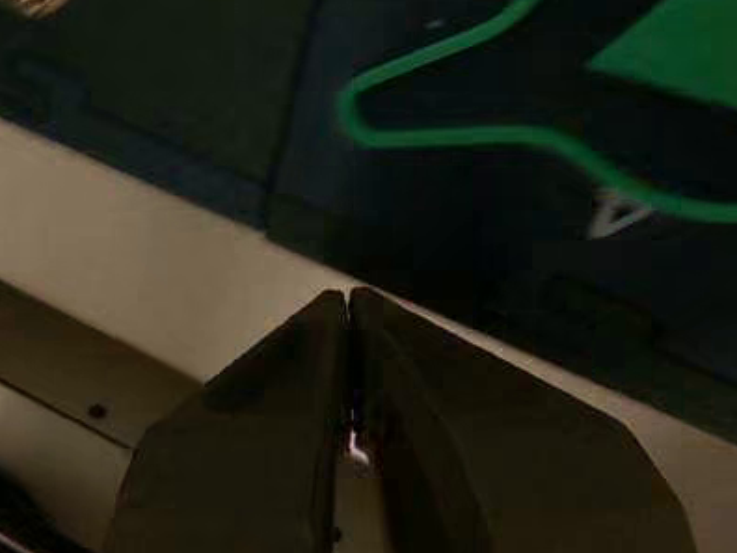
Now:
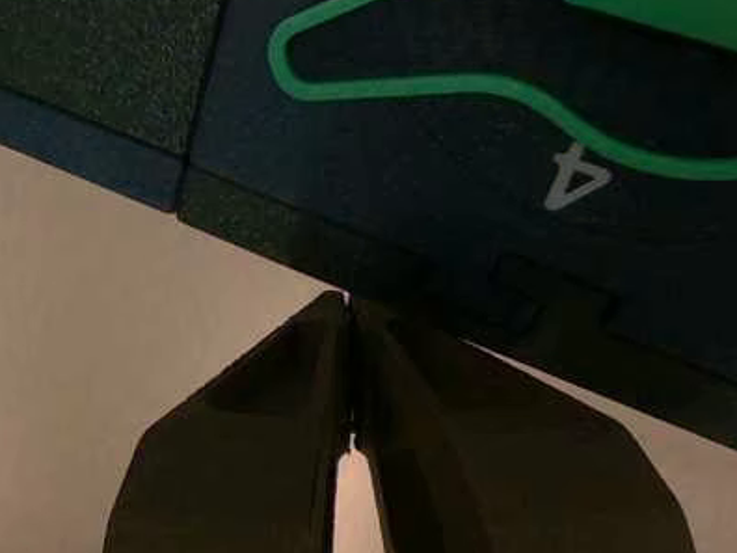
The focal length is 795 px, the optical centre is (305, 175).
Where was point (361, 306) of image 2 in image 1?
on the gripper
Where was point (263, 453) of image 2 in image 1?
on the gripper
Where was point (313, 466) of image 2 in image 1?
on the gripper
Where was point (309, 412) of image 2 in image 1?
on the gripper
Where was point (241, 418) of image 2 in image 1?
on the gripper
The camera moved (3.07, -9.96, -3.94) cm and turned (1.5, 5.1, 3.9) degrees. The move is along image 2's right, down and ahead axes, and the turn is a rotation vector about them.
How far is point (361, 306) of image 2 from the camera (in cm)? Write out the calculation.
In image 1: it moves with the camera, so can't triangulate
Depth ≈ 12.7 cm
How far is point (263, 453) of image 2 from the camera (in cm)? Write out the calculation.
In image 1: it moves with the camera, so can't triangulate
Depth ≈ 8.0 cm
